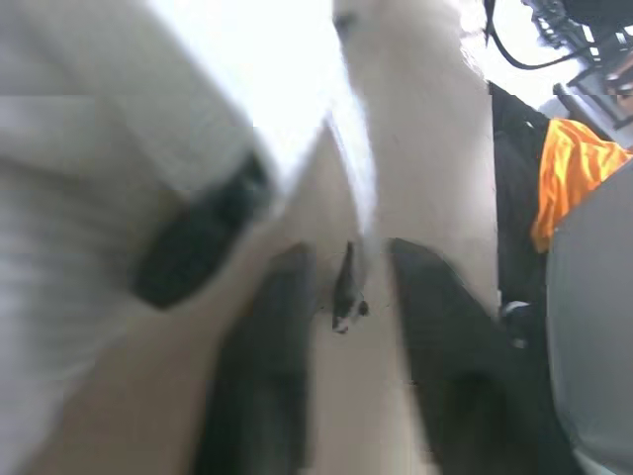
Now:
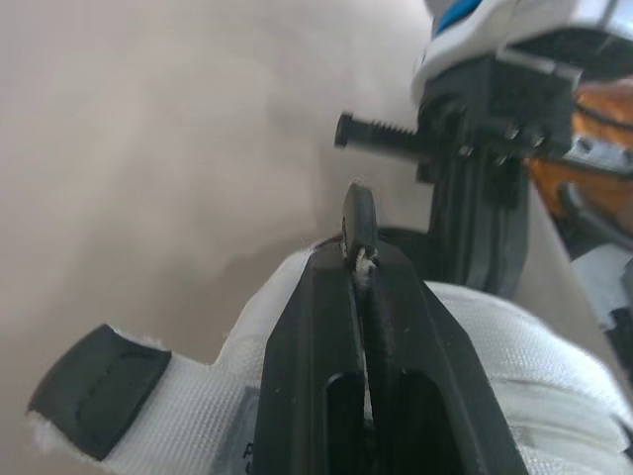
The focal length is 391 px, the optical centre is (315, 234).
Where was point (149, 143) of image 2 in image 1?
out of view
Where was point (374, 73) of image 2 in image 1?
out of view
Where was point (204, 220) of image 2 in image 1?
out of view
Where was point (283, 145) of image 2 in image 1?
out of view
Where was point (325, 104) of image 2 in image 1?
out of view
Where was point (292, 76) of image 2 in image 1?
out of view
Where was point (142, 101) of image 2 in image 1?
out of view
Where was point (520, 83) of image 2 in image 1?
out of view
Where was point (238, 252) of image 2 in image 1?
out of view
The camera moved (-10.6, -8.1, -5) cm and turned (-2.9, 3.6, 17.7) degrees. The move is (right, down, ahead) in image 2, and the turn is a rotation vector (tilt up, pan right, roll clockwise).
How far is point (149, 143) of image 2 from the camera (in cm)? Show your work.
In image 1: out of view, so can't triangulate
Estimated depth ~ 14.7 cm
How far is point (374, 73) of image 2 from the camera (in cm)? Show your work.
In image 1: out of view, so can't triangulate
Estimated depth ~ 26.5 cm
